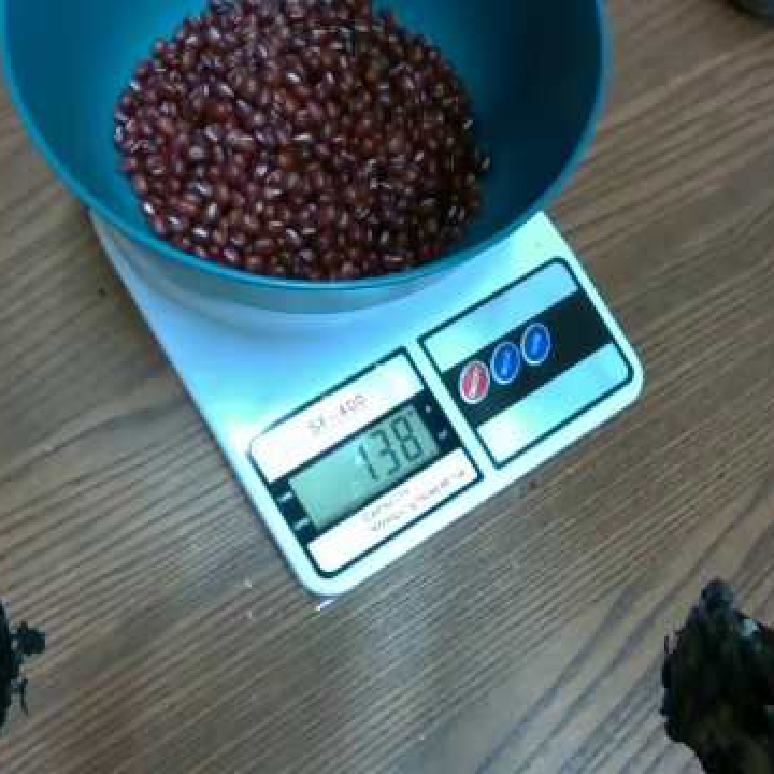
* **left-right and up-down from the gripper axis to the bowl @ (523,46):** right 55 millimeters, up 73 millimeters
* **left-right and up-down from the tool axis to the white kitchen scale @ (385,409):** right 10 millimeters, down 44 millimeters
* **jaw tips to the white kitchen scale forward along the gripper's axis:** 150 millimeters
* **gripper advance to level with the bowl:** 185 millimeters
